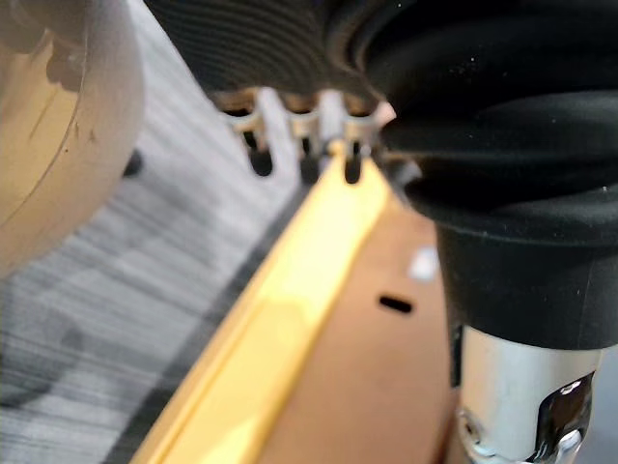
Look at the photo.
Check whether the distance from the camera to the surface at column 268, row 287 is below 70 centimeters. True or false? true
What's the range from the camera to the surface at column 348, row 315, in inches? approximately 21.1 inches
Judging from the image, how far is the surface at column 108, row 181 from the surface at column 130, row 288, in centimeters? approximately 44.2 centimeters
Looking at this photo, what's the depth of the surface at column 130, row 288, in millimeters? approximately 521 millimeters
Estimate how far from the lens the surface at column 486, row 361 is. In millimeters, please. approximately 124 millimeters
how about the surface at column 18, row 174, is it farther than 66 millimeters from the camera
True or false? true
